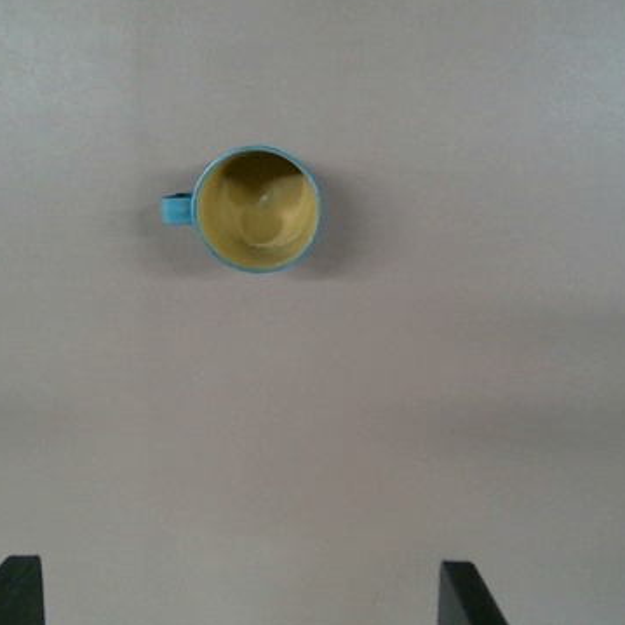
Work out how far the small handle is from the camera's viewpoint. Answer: 48.8 centimetres
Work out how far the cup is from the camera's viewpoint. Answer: 52.3 centimetres
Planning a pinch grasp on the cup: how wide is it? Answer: 9.2 centimetres
